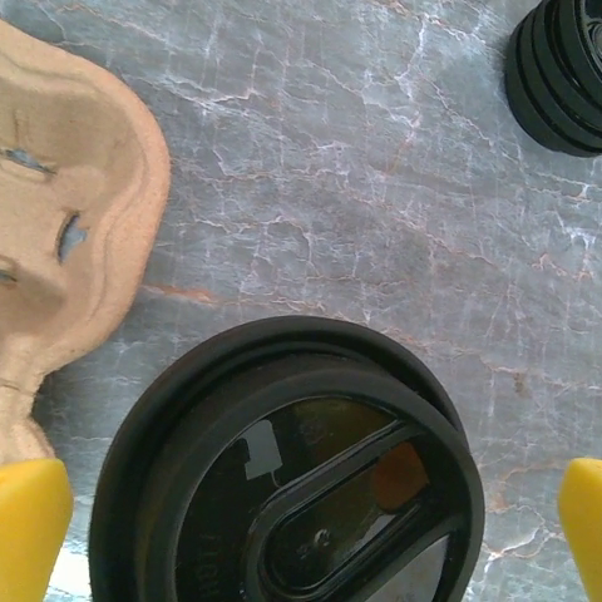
Horizontal move in the image needed to bring the pulp carrier at (9, 240) to the takeout coffee at (297, 482): right.
For the takeout coffee at (297, 482) versus the pulp carrier at (9, 240) in the camera frame, the vertical direction is down.
Pushing the pulp carrier at (9, 240) to the takeout coffee at (297, 482) moves it, in depth from the camera, closer
